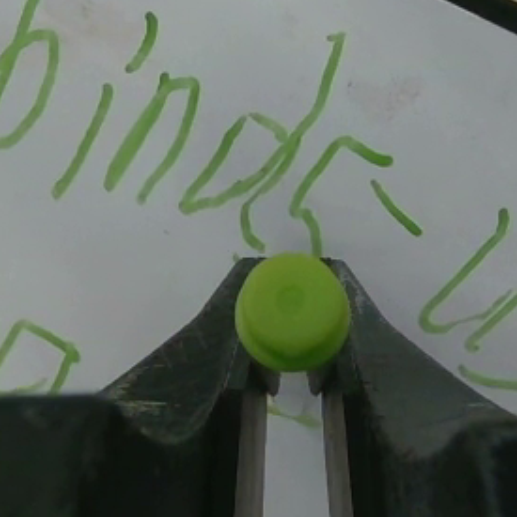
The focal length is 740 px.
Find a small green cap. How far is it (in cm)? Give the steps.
Pixel: (294, 311)
Endpoints: (292, 254), (292, 371)
Size in pixels = 371 - 254 = 117 px
Real size ~ 1.6 cm
Depth = focal length * real size / size in pixels = 740 * 1.6 / 117 = 10.1 cm
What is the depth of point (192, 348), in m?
0.098
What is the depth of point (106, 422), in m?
0.040
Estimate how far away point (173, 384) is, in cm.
8.6
